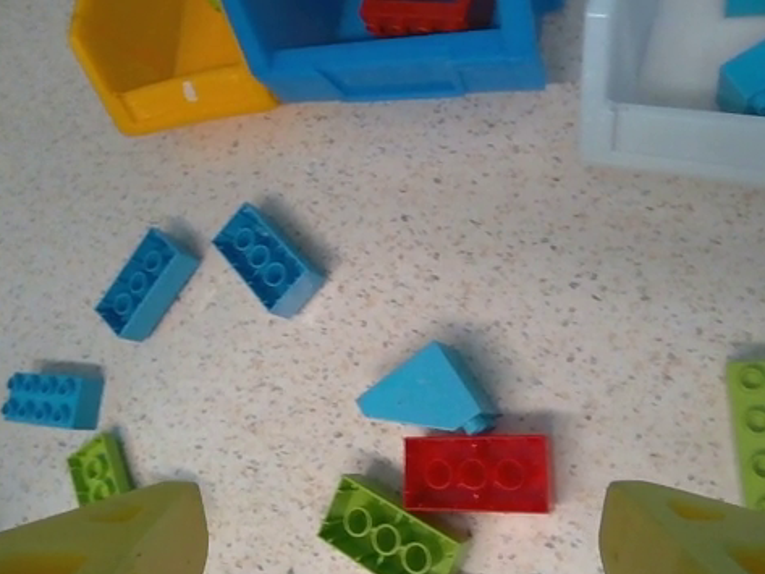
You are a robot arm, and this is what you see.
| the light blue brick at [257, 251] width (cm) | 3 |
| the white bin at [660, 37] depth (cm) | 31 |
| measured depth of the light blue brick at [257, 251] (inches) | 14 |
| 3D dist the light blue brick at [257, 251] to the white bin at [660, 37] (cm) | 23 |
